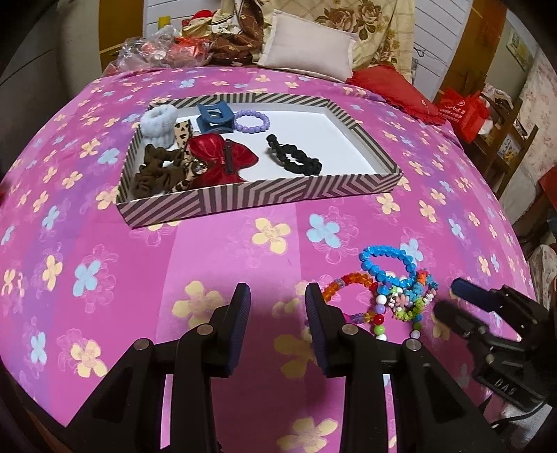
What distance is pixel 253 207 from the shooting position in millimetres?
215

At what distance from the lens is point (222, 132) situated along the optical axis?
0.278m

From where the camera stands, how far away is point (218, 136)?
0.232 meters

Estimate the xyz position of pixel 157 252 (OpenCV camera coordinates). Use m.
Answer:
(-0.109, 0.017, 0.170)

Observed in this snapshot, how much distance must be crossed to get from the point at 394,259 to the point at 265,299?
0.146 metres

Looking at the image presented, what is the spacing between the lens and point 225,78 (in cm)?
44.7

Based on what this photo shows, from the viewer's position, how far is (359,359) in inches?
2.38

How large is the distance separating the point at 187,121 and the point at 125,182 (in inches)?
4.39

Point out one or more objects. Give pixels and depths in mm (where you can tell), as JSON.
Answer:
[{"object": "purple bracelet", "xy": [251, 122]}, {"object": "pink flowered bedspread", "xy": [87, 244]}, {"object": "striped tray", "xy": [265, 199], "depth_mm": 206}, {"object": "red bow", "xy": [223, 157], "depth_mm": 214}, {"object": "black scrunchie", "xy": [295, 159], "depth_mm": 267}]

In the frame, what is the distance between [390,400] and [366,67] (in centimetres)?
118.8

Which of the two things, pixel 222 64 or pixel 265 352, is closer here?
pixel 265 352

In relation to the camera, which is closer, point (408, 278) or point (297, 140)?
point (408, 278)

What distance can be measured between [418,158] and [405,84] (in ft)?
1.766

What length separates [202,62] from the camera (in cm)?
56.1

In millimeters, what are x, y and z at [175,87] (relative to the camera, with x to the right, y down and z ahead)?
(-253, -357, 387)

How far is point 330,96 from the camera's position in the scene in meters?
0.443

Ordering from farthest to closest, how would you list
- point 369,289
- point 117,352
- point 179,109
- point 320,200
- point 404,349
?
point 179,109, point 320,200, point 369,289, point 117,352, point 404,349

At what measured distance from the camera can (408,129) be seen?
1.535ft
